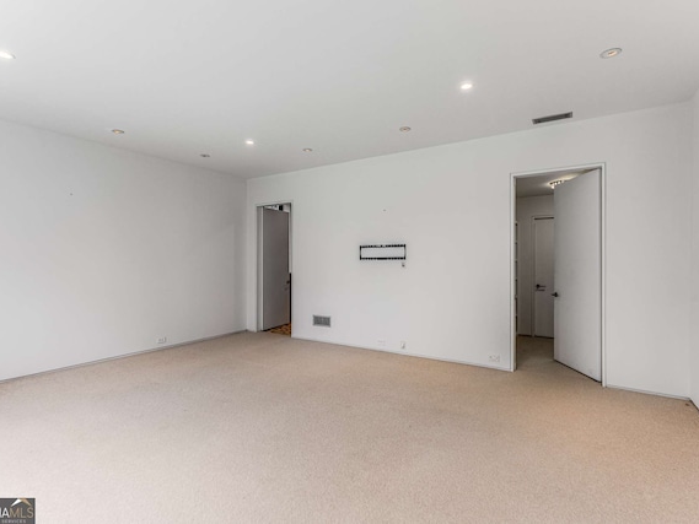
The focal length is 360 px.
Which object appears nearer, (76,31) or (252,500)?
(252,500)

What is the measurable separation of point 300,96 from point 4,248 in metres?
3.71

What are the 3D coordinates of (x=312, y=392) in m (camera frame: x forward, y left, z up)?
(3.76, 0.38, -1.35)

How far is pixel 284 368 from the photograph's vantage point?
458cm

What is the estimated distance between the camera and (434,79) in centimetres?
312

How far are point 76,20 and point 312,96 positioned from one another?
1.79 meters

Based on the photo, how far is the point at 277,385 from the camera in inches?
155

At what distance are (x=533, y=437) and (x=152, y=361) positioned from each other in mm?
4608

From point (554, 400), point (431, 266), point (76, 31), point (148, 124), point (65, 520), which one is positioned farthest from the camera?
point (431, 266)

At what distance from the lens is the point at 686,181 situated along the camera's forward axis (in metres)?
3.54

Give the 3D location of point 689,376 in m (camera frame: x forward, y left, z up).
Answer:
(3.52, -3.30, -1.11)

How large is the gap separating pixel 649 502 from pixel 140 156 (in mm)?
6463

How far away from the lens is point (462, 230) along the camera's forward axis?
4779 millimetres

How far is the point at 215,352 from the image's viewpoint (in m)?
5.38

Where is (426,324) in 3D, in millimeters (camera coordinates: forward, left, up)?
(5041, -1074, -870)

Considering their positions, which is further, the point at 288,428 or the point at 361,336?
the point at 361,336

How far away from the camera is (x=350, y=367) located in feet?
15.2

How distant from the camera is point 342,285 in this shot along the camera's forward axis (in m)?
5.85

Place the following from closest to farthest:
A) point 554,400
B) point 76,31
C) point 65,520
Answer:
point 65,520 < point 76,31 < point 554,400

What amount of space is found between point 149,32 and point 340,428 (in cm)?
322

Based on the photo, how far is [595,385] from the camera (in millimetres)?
3934

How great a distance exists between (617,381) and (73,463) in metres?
4.93

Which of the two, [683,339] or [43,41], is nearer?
[43,41]
